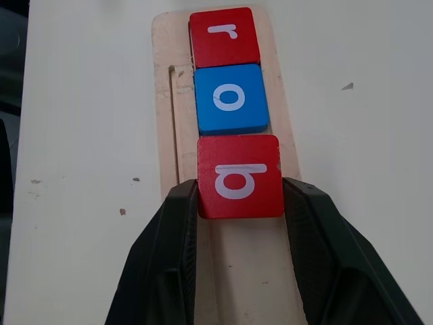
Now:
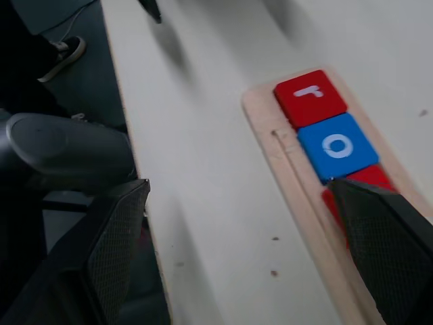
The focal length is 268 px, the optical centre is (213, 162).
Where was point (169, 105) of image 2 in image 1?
[104, 19]
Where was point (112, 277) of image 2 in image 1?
on the gripper
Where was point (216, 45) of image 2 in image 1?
out of view
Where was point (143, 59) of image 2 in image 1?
out of view
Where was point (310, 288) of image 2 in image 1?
hidden
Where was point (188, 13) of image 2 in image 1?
out of view
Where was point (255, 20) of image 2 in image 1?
out of view
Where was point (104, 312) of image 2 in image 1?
on the gripper
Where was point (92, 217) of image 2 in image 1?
on the gripper
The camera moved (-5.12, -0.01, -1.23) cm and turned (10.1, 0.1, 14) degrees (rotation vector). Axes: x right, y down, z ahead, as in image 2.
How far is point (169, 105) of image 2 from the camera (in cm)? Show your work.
In image 1: (104, 19)
Lens distortion: small
With the camera's turn undone = (104, 19) rotated by (-10.1, -0.1, -14) degrees = (87, 102)
Disparity in x = 87 - 169 = -82 px
Pixels from centre = 87 - 213 = -126 px
Depth = (focal length * move right - pixels from centre * move ahead) / disparity = (268 * (-5.12) - (-126) * (-1.23)) / (-82) = (-1372.16 - 154.98) / (-82) = -1527.14 / (-82) = 18.6 cm
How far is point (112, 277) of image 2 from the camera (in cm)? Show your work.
In image 1: it moves with the camera, so can't triangulate
Estimated depth ≈ 6.8 cm
